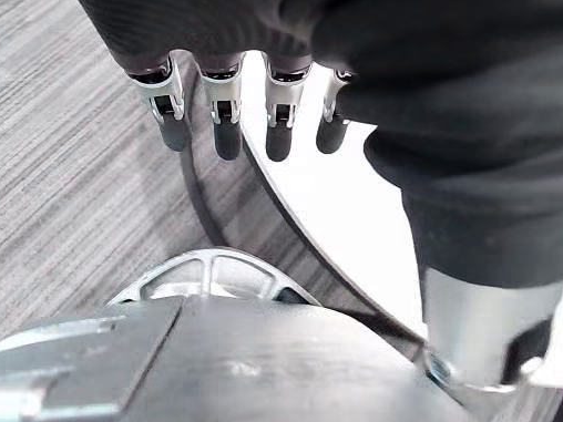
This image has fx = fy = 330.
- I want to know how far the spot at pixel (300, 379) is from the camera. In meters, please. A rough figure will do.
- 0.11 m.
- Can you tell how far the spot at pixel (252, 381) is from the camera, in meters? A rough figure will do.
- 0.11 m.
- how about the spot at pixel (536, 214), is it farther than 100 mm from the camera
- No.
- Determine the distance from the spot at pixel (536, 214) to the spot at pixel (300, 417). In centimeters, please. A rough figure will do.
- 8 cm.
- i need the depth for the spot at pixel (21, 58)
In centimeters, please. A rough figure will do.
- 51 cm.
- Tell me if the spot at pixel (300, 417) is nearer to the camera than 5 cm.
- No.
